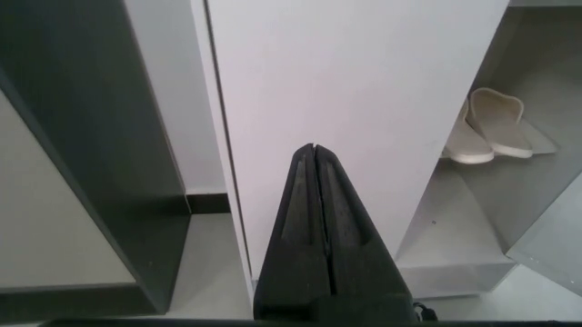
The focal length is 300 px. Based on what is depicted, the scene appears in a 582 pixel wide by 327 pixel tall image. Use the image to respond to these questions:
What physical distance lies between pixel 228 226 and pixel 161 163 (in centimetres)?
23.0

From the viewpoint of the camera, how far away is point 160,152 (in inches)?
22.12

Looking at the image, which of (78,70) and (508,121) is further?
(508,121)

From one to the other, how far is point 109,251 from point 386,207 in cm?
38.4

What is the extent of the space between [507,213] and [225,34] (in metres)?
0.549

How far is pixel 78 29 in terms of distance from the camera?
332 millimetres

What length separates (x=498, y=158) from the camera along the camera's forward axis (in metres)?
0.540

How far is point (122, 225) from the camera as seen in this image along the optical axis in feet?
1.371

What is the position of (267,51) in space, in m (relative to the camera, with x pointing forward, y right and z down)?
(0.242, -0.017, -0.095)

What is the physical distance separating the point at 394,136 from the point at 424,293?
0.419 meters

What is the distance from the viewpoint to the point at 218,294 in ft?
1.933

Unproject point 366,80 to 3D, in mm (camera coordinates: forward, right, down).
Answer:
(267, 69, -79)

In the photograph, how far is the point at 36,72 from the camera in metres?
0.274

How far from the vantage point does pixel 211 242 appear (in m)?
0.675

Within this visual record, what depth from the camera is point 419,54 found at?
0.254m

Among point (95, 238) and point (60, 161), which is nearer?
point (60, 161)

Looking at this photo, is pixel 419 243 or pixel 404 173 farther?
pixel 419 243
